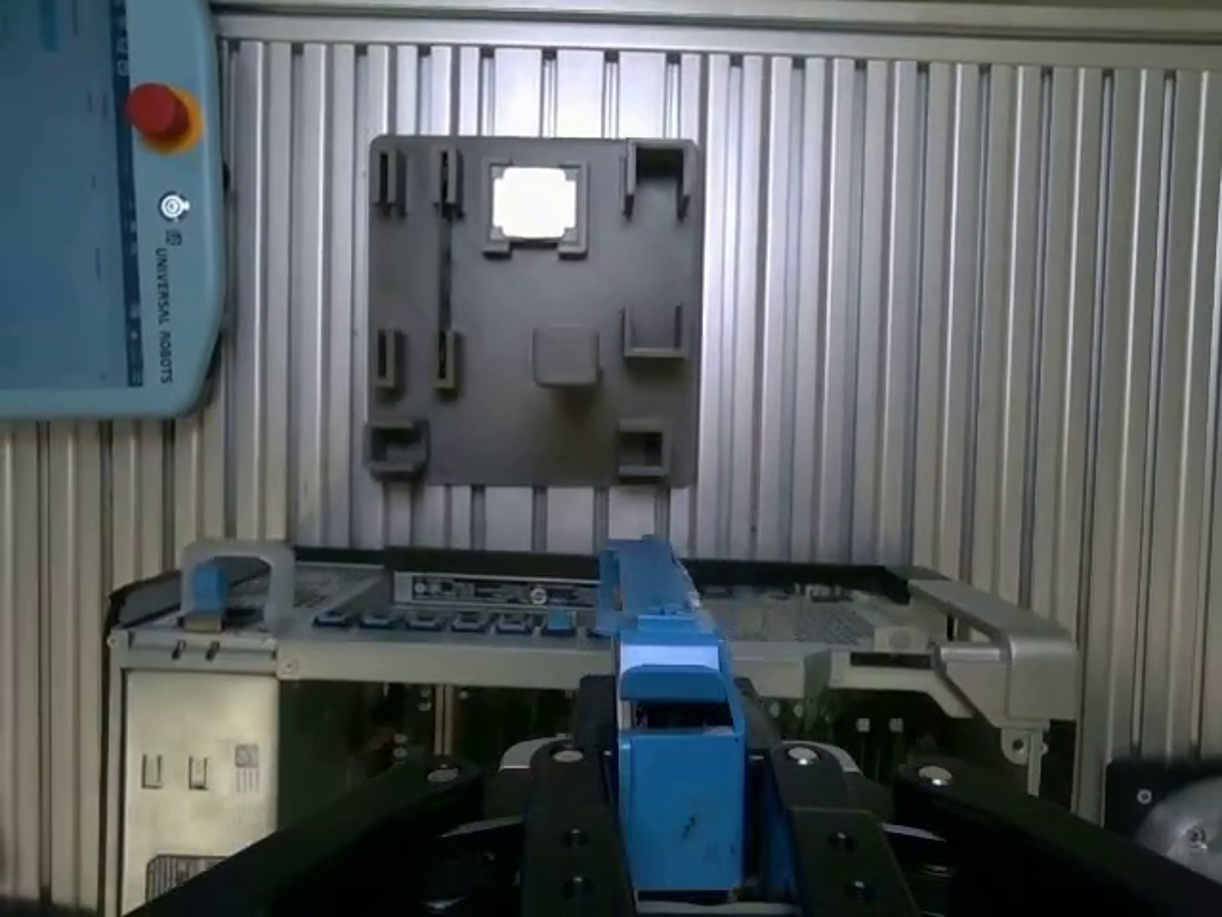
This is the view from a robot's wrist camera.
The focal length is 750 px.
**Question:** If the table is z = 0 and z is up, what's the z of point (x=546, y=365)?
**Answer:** approximately 14.0 cm

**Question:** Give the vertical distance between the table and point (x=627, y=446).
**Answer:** approximately 2.2 cm

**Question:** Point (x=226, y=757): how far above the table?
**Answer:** approximately 15.9 cm

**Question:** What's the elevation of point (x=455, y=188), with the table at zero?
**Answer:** approximately 2.6 cm

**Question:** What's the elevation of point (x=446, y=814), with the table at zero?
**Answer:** approximately 38.3 cm

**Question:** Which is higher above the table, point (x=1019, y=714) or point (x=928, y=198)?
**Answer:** point (x=1019, y=714)

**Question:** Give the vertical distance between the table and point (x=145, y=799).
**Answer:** approximately 15.9 cm

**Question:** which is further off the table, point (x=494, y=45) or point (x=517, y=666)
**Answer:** point (x=517, y=666)

